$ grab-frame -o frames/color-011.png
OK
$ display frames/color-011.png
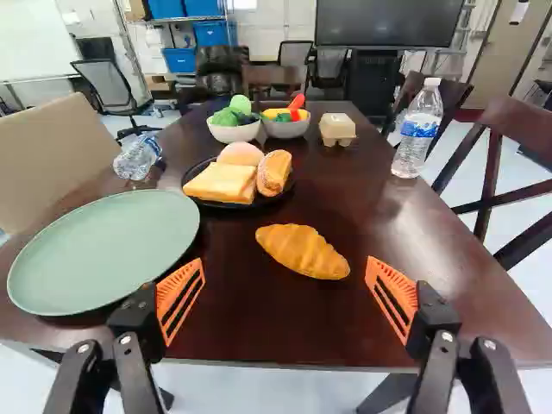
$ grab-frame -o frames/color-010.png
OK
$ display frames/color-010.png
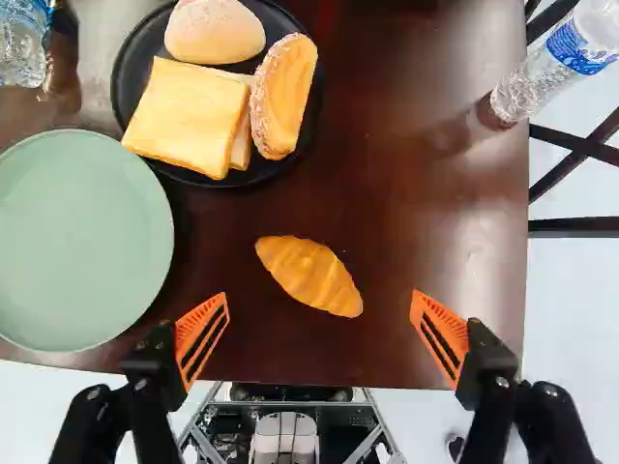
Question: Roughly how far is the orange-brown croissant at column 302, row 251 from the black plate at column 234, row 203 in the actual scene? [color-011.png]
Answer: Around 18.1 centimeters

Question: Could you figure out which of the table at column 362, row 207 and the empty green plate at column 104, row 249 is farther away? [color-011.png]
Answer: The table

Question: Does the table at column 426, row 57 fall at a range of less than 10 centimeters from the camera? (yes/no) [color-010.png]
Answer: No

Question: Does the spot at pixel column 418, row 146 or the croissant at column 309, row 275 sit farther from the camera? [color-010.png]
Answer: The spot at pixel column 418, row 146

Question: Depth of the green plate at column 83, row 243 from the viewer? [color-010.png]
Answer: Around 26.9 centimeters

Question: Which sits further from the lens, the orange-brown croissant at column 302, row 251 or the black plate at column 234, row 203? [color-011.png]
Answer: The black plate

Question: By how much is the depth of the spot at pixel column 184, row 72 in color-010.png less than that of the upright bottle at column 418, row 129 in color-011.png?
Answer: 15.7 centimeters

